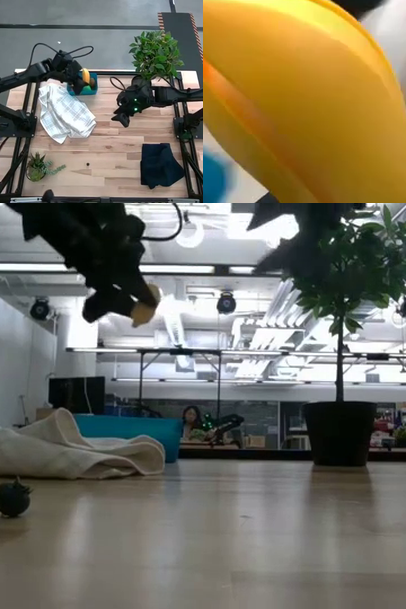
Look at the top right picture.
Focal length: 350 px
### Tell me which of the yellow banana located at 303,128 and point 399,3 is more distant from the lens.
Point 399,3.

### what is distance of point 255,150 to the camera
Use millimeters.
71 millimeters.

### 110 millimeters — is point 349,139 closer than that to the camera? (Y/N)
Y.

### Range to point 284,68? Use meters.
0.062 meters.

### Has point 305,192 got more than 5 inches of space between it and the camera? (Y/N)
N.

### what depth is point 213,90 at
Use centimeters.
6.6 centimeters.

